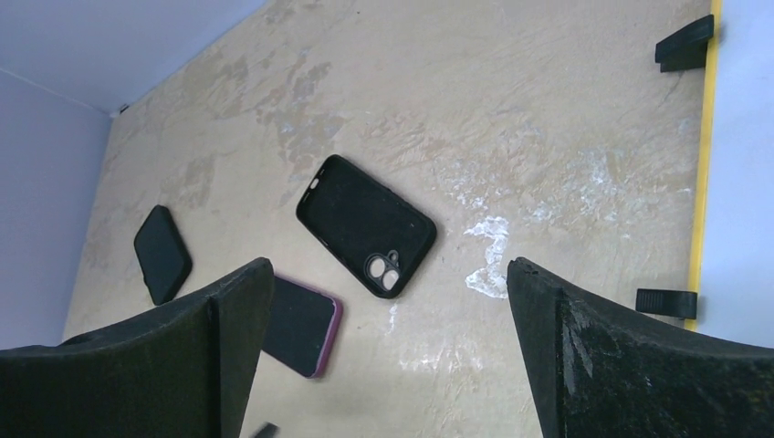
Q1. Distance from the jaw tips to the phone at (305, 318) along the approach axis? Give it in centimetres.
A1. approximately 7.4 centimetres

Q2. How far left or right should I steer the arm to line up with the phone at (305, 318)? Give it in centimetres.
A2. 7.8 centimetres left

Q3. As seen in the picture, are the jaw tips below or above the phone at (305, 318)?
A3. above

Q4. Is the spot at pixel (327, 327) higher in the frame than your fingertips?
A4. no

